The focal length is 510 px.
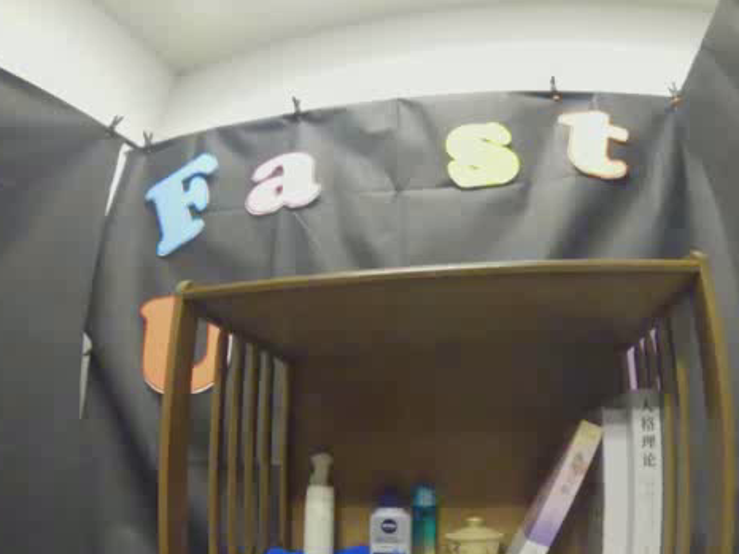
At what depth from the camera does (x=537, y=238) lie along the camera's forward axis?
4.186 ft

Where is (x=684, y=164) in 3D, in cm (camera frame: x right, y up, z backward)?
(90.0, 44.2, -127.6)

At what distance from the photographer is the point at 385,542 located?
0.634 m

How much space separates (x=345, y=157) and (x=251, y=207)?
330 mm

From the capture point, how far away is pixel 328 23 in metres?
2.734

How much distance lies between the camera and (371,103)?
66.21 inches

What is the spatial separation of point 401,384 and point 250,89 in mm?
2348

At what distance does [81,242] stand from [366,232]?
87.3 centimetres

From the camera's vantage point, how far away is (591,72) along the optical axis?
78.99 inches

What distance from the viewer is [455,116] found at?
5.166 ft

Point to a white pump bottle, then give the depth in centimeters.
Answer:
[320, 505], 67.4 centimeters

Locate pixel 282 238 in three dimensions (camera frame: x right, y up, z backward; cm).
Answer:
(-24.2, 12.8, -141.8)

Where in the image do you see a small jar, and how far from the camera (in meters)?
(391, 532), 0.638 meters

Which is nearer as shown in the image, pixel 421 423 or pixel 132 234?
pixel 421 423

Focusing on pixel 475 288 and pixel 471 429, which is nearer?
pixel 475 288

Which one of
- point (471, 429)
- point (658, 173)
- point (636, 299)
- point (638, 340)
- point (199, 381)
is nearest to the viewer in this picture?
point (636, 299)

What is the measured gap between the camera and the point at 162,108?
2728 mm

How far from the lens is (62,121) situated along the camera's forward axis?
1.459 m

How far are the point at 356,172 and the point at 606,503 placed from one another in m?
1.254

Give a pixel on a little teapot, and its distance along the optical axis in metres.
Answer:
(472, 545), 0.574 metres
